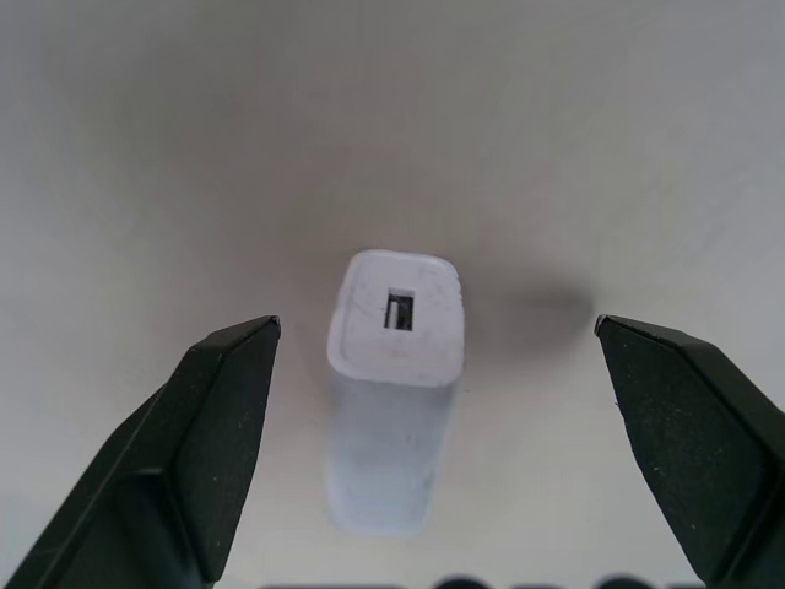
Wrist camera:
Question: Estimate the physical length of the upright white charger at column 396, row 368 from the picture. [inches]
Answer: 2.4 inches.

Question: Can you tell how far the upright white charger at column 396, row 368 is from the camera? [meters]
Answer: 0.084 meters.

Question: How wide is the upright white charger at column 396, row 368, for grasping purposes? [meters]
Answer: 0.022 meters.

